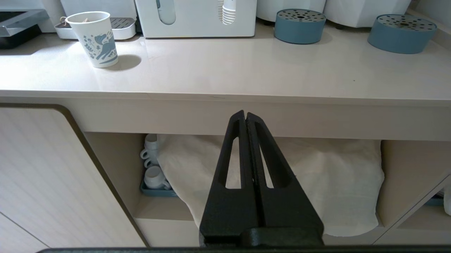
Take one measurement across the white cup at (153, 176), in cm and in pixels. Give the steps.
Physical size ~ 7.7 cm
Edges: (148, 168), (160, 188)
Size in the image = sqrt((160 - 148)**2 + (188 - 168)**2) = 23 px
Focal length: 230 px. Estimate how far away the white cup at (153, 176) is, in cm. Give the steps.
Depth = focal length * physical size / size in the image = 230 * 7.7 / 23 = 77.0 cm
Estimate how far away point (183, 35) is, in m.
0.562
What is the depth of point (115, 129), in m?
0.462
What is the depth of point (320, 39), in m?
0.561
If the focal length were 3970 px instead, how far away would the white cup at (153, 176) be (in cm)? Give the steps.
Depth = focal length * physical size / size in the image = 3970 * 7.7 / 23 = 1329.1 cm
